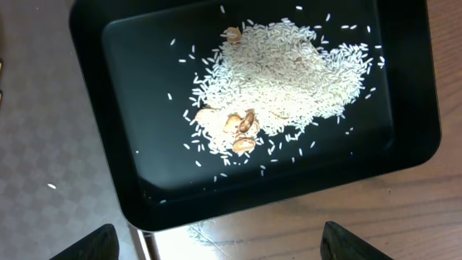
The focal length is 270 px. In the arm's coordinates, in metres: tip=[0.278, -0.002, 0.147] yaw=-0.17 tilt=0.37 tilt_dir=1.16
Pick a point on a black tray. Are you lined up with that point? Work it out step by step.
Black tray: pixel (123, 30)
Where the gripper would land: (199, 173)
Error right in the image ≈ -0.066 m
Error up in the image ≈ 0.126 m
Image right, in the arm's axes = (cos(yaw), sin(yaw)) = (cos(-0.17), sin(-0.17)) = (0.986, -0.169)
Image up, in the arm's axes = (-sin(yaw), cos(yaw)) = (0.169, 0.986)
Move = error right × image right + error up × image up = -0.066 × (0.986, -0.169) + 0.126 × (0.169, 0.986) = (-0.044, 0.135) m
New position = tip + move = (0.278, -0.002) + (-0.044, 0.135) = (0.234, 0.133) m
Length of the move = √((-0.044)² + 0.135²) = 0.142 m
Lined up (within 0.02 m)? 0.142 ≥ 0.02, so no
